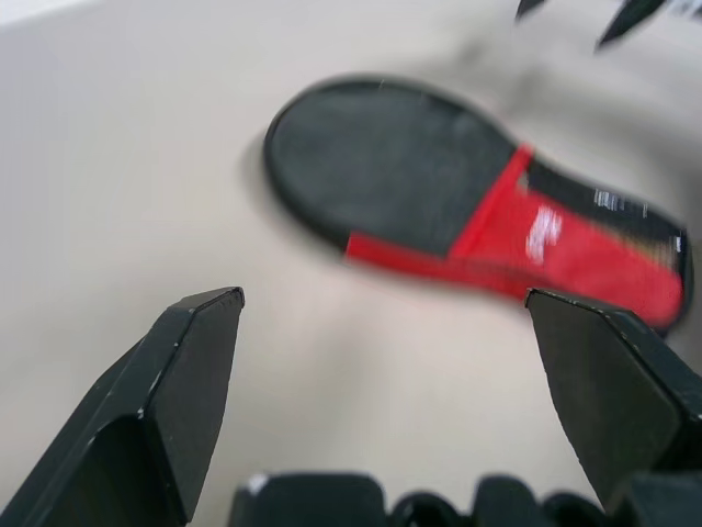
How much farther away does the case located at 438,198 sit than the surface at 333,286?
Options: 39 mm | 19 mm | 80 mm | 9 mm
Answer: 39 mm
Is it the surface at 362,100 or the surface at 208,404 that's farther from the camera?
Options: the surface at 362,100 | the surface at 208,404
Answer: the surface at 362,100
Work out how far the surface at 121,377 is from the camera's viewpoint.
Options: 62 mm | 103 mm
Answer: 62 mm
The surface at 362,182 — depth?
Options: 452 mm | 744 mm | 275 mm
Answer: 275 mm
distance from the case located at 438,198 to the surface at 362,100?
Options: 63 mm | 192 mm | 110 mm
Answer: 110 mm
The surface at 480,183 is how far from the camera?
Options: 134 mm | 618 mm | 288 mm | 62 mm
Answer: 288 mm
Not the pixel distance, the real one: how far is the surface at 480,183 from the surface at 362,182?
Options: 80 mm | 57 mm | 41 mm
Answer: 80 mm
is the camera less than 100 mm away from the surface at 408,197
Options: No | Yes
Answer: No
